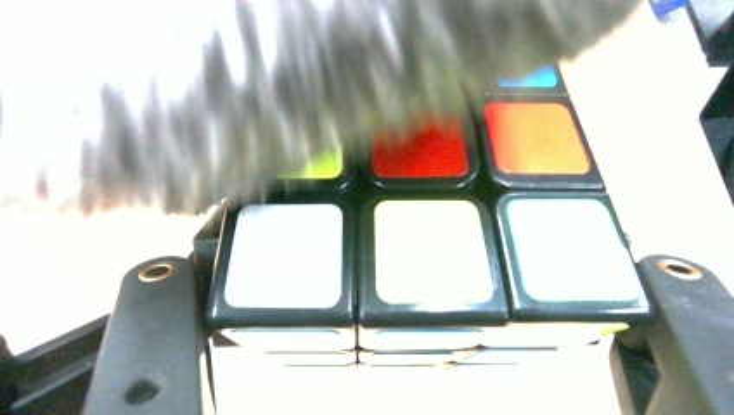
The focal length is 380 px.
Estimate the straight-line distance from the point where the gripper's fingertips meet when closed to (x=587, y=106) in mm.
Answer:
144

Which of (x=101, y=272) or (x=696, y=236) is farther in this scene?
(x=101, y=272)

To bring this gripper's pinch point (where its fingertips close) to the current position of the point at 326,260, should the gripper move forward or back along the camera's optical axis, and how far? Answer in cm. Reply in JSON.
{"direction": "back", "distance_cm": 4.2}

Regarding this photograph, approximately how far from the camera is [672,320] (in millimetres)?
59

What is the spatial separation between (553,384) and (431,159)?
11.2cm

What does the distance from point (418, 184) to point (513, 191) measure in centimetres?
1.8

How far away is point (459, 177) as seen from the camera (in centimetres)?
7.3

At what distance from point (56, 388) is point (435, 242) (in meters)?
0.071

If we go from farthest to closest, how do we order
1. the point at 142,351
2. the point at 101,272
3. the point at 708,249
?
the point at 101,272, the point at 708,249, the point at 142,351

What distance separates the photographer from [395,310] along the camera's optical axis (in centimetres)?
6.1

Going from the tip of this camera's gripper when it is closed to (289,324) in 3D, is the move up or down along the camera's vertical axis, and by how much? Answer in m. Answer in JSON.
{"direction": "down", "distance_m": 0.024}

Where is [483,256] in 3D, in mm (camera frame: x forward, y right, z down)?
(65, 20, 9)

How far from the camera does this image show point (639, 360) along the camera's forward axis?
6.5 centimetres

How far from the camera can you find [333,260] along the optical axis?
0.066 meters

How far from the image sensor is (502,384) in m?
0.139

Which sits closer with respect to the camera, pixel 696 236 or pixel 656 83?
pixel 696 236

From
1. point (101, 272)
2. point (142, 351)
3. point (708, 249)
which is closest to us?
point (142, 351)

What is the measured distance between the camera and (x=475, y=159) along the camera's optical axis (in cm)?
7.5

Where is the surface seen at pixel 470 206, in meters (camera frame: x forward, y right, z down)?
(0.070, 0.019, 0.000)

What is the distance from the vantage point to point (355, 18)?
0.213 ft

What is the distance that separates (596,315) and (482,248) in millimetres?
21

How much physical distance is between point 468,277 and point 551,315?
0.046 ft

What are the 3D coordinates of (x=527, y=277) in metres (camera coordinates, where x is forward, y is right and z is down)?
(0.062, 0.027, 0.012)

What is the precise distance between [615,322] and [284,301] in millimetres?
55

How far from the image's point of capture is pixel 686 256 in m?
0.153

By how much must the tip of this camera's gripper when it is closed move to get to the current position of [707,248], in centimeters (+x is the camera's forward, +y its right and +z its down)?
(4.6, 13.5, 2.1)

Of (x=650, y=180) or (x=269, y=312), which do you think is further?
(x=650, y=180)
